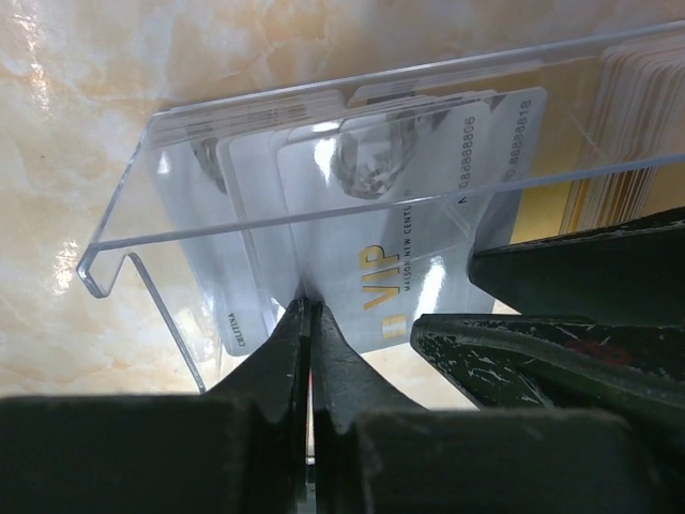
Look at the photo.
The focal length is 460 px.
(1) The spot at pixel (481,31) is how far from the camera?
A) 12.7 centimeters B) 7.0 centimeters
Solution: A
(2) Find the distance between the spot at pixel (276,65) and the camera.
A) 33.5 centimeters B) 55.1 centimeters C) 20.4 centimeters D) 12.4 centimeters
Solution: D
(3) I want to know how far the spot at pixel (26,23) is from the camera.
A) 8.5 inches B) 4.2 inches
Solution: B
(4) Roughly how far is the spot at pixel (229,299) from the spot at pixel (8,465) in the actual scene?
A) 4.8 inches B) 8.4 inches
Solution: A
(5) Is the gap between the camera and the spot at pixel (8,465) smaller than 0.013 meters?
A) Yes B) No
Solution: B
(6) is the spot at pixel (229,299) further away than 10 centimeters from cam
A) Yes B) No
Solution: A
